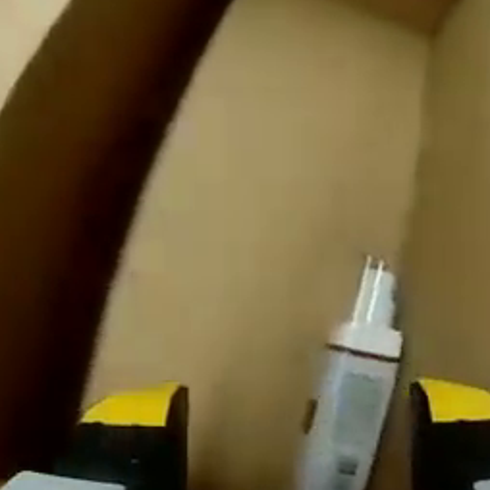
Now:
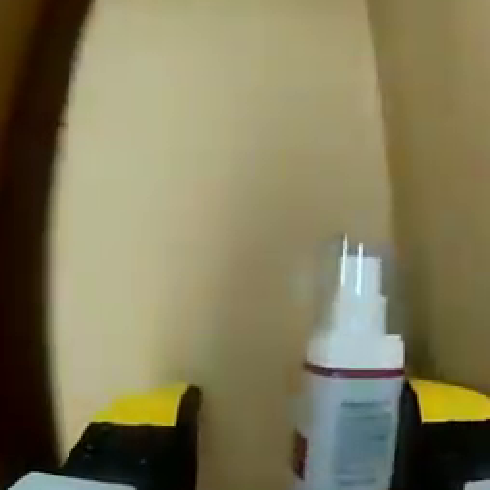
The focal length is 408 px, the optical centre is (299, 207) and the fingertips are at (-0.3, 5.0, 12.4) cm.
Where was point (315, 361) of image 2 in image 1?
[334, 342]
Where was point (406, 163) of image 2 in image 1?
[423, 212]
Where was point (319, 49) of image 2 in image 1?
[381, 112]
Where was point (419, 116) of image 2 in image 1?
[440, 178]
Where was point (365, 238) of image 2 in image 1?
[384, 259]
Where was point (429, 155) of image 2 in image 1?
[439, 207]
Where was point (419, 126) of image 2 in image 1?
[438, 185]
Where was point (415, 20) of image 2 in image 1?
[454, 103]
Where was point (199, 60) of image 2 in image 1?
[288, 102]
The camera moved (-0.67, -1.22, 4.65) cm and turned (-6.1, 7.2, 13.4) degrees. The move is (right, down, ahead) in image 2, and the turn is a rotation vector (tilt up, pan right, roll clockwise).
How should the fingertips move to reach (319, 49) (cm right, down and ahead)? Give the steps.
In image 1: (381, 112)
Lens distortion: small
Corrected for the turn = (381, 112) rotated by (6.1, -7.2, -13.4) degrees = (301, 56)
Parallax in x = 301 - 319 = -18 px
Pixels from centre = 301 - 299 = 2 px
Depth = (focal length × move right - pixels from centre × move ahead) / parallax = (408 × (-0.67) - 2 × 4.65) / (-18) = (-273.36 - 9.3) / (-18) = -282.66 / (-18) = 15.7 cm
Right of the camera ≈ 0.8 cm
Down from the camera ≈ -6.4 cm
From the fingertips = (right, down, depth) - fingertips = (0.8, -6.4, 15.7) - (-0.3, 5.0, 12.4) = (1.1, -11.4, 3.3) cm
Between the fingers? no
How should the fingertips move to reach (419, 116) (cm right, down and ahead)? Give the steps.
In image 1: (440, 178)
Lens distortion: small
Corrected for the turn = (440, 178) rotated by (6.1, -7.2, -13.4) degrees = (372, 110)
Parallax in x = 372 - 419 = -47 px
Pixels from centre = 372 - 299 = 73 px
Depth = (focal length × move right - pixels from centre × move ahead) / parallax = (408 × (-0.67) - 73 × 4.65) / (-47) = (-273.36 - 339.45) / (-47) = -612.81 / (-47) = 13.0 cm
Right of the camera ≈ 4.0 cm
Down from the camera ≈ -3.0 cm
From the fingertips = (right, down, depth) - fingertips = (4.0, -3.0, 13.0) - (-0.3, 5.0, 12.4) = (4.3, -8.0, 0.6) cm
Between the fingers? no
